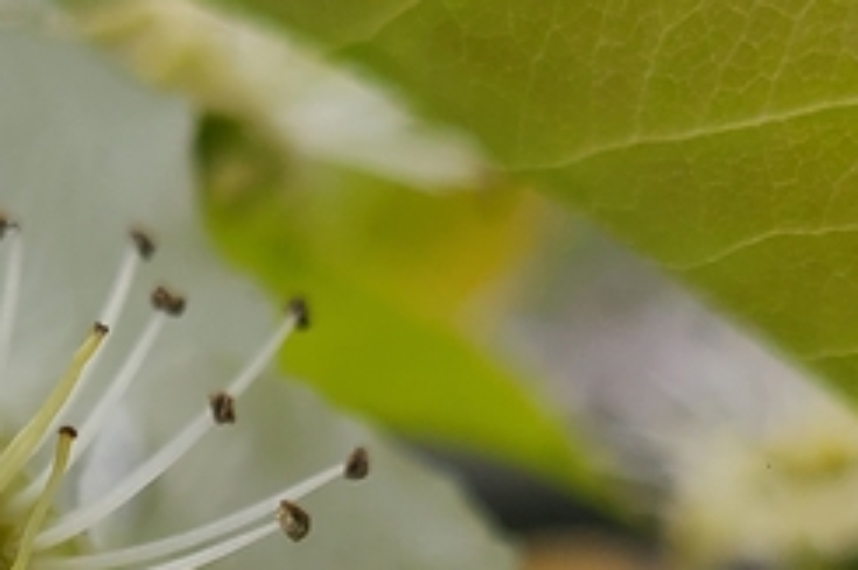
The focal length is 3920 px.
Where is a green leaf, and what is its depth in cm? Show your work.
Location: (390, 309)
Edges: (222, 173), (583, 487)
Size in pixels = √((583 - 222)² + (487 - 173)²) = 478 px
Real size ≈ 1.5 cm
Distance from the camera = focal length · real size / size in pixels = 3920 · 1.5 / 478 = 12.3 cm
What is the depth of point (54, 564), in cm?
9.0
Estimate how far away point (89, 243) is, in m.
0.09
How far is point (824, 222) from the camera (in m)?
0.08
